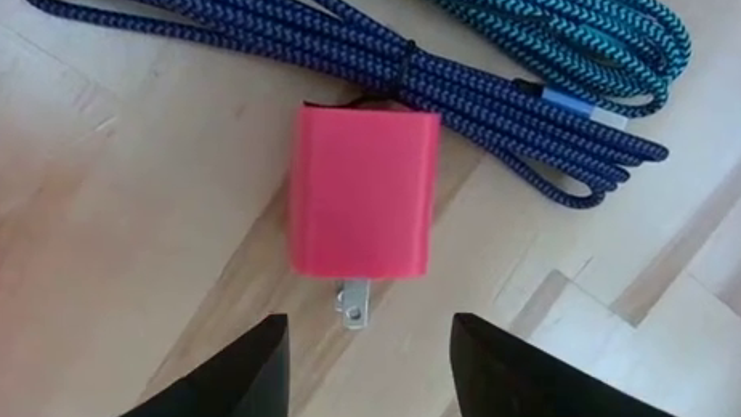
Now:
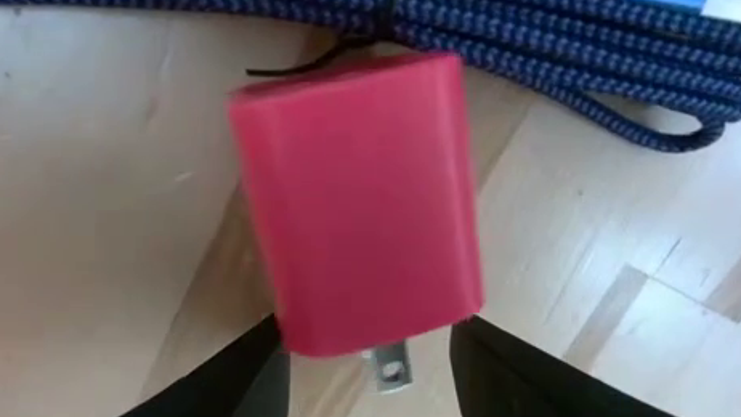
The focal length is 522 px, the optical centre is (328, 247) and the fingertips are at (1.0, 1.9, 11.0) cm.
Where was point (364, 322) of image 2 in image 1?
[344, 261]
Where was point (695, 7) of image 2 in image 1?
[585, 113]
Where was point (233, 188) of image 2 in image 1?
[280, 175]
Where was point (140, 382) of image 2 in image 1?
[192, 310]
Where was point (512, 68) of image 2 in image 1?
[469, 130]
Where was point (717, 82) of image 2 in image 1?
[600, 163]
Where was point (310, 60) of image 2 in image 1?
[344, 102]
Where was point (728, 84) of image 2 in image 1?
[607, 165]
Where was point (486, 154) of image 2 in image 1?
[449, 186]
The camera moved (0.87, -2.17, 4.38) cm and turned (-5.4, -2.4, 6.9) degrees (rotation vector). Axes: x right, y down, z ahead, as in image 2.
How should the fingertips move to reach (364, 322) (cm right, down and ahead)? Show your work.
Same point in image 1: (344, 261)
Lens distortion: small
With the camera's turn undone = (344, 261) rotated by (5.4, 2.4, -6.9) degrees = (365, 208)
Disparity in y = 208 - 322 = -114 px
Pixels from centre = 208 - 247 = -39 px
Depth = (focal length · move down - pixels from centre · move ahead) / disparity = (522 · (-2.17) - (-39) · 4.38) / (-114) = (-1132.74 - (-170.82)) / (-114) = -961.92 / (-114) = 8.4 cm
Right of the camera = (x - centre x) · depth / focal length = (364 - 328) · 8.4 / 522 = 0.6 cm
Down from the camera = (y - centre y) · depth / focal length = (322 - 247) · 8.4 / 522 = 1.2 cm
Offset = (right, down, depth) - fingertips = (0.6, 1.2, 8.4) - (1.0, 1.9, 11.0) = (-0.4, -0.7, -2.6) cm
If I closed now, would that point be between the fingertips? maybe
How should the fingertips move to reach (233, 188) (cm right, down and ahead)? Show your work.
Same point in image 1: (280, 175)
Lens distortion: small
With the camera's turn undone = (280, 175) rotated by (5.4, 2.4, -6.9) degrees = (290, 130)
Disparity in y = 130 - 188 = -58 px
Pixels from centre = 130 - 247 = -117 px
Depth = (focal length · move down - pixels from centre · move ahead) / disparity = (522 · (-2.17) - (-117) · 4.38) / (-58) = (-1132.74 - (-512.46)) / (-58) = -620.28 / (-58) = 10.7 cm
Right of the camera = (x - centre x) · depth / focal length = (233 - 328) · 10.7 / 522 = -1.9 cm
Down from the camera = (y - centre y) · depth / focal length = (188 - 247) · 10.7 / 522 = -1.2 cm
Offset = (right, down, depth) - fingertips = (-1.9, -1.2, 10.7) - (1.0, 1.9, 11.0) = (-2.9, -3.1, -0.3) cm
If I closed now, would that point be between the fingertips? no
